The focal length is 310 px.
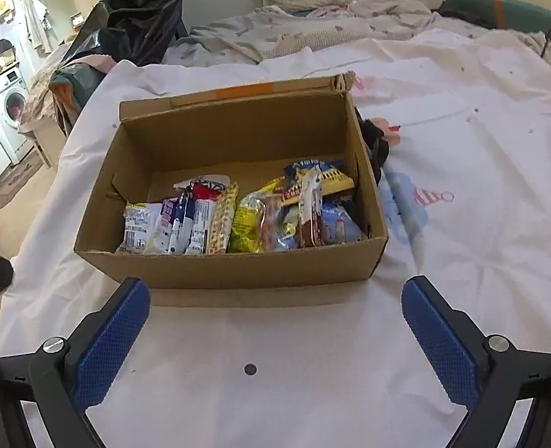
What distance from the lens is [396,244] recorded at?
12.24 inches

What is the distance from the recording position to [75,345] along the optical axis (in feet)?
0.226

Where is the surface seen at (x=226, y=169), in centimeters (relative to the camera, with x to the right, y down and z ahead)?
(-6.5, -7.1, 40.0)

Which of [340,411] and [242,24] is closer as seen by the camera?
[340,411]

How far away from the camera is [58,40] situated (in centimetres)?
227.8

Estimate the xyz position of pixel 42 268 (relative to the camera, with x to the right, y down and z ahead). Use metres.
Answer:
(-0.347, 0.077, 0.363)

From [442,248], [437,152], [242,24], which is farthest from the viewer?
[242,24]

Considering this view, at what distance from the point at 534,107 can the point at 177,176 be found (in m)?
0.650

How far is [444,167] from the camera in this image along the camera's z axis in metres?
0.359

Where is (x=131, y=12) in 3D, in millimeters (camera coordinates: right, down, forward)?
(-441, -624, 691)

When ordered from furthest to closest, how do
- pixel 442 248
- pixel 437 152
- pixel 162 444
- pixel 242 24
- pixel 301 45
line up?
pixel 242 24 → pixel 301 45 → pixel 437 152 → pixel 442 248 → pixel 162 444

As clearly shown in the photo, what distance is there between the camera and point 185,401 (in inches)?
8.91

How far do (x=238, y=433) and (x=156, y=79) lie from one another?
73.4 cm

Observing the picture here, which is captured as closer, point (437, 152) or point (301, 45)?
point (437, 152)

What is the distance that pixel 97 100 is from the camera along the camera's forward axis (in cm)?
53.5

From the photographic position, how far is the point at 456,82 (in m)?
0.539

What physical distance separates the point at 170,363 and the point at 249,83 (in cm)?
70.7

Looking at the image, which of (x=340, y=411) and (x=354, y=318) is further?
(x=354, y=318)

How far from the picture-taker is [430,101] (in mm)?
476

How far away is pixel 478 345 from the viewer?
0.066 metres

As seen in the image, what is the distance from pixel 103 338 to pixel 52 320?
1.046 ft

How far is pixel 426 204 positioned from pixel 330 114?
0.504 feet

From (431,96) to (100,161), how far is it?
62.2cm
